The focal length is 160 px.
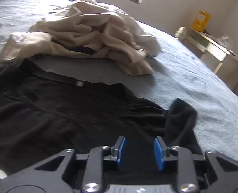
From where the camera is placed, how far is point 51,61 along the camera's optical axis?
0.30 meters

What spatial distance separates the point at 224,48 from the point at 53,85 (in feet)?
5.31

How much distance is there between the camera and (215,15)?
5.642 ft

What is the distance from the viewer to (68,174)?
77 mm

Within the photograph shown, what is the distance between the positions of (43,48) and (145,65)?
9.53 inches

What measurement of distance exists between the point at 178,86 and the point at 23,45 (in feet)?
1.31

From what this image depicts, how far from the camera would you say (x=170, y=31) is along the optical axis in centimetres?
187.7

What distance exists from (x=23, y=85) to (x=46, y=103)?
5.2cm

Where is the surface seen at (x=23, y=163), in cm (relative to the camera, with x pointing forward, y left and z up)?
(13.5, 9.9, -6.5)

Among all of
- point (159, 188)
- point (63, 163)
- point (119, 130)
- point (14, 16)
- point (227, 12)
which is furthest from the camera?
point (227, 12)

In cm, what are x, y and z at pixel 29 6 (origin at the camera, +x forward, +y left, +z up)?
(56.6, 40.3, 39.2)

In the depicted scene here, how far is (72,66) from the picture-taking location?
31.0cm

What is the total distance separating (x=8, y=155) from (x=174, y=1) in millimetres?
2095

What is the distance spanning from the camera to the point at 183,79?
0.52 meters

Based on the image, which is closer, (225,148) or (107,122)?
(107,122)

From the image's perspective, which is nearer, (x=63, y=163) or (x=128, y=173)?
(x=63, y=163)

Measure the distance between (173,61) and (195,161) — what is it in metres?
0.60

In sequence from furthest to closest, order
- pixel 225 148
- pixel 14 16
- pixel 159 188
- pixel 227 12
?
1. pixel 227 12
2. pixel 14 16
3. pixel 225 148
4. pixel 159 188

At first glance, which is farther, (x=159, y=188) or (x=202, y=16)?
(x=202, y=16)

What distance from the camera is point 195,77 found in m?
0.58

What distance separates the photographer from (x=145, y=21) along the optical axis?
5.966 feet

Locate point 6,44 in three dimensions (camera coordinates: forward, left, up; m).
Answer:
(0.268, 0.234, 0.107)

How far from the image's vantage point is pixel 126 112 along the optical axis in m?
0.26
